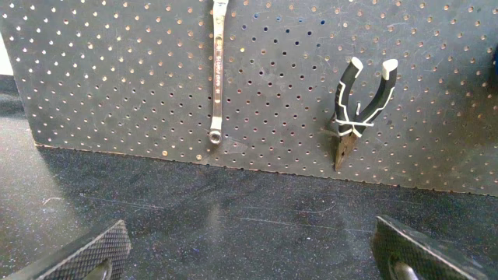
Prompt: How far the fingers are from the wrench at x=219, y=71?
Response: 9.9 inches

